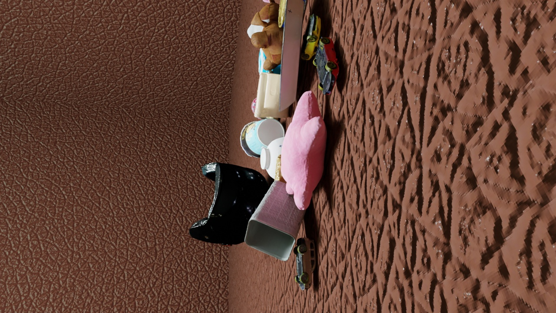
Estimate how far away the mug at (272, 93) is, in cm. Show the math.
Opposite edges: (271, 73), (271, 118)
Real span ≈ 10.9 cm
Span in pixels = 118 − 73 = 45 px
Focal length ≈ 400 px
Distance = focal length × real span / span in pixels = 400 × 10.9 / 45 = 96.9 cm
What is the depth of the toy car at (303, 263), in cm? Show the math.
Opposite edges: (303, 237), (306, 289)
Real span ≈ 9.2 cm
Span in pixels = √((306 − 303)² + (289 − 237)²) = 52 px
Distance = focal length × real span / span in pixels = 400 × 9.2 / 52 = 70.8 cm
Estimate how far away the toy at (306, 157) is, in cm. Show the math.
Opposite edges: (311, 91), (297, 207)
Real span ≈ 20.6 cm
Span in pixels = √((311 − 297)² + (207 − 91)²) = 117 px
Distance = focal length × real span / span in pixels = 400 × 20.6 / 117 = 70.4 cm
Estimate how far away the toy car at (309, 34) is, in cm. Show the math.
Opposite edges: (317, 16), (306, 60)
Real span ≈ 8.5 cm
Span in pixels = √((317 − 306)² + (60 − 16)²) = 45 px
Distance = focal length × real span / span in pixels = 400 × 8.5 / 45 = 75.6 cm
